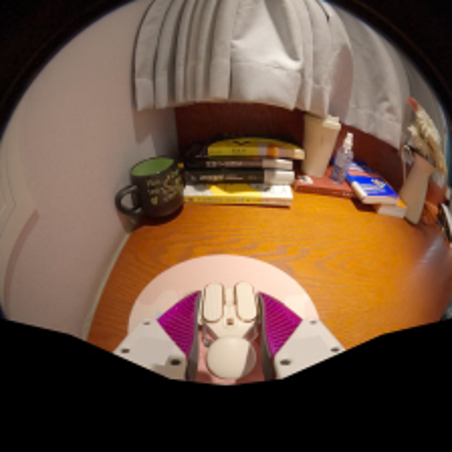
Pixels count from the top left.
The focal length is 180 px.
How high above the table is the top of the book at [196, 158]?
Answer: 0.075 metres
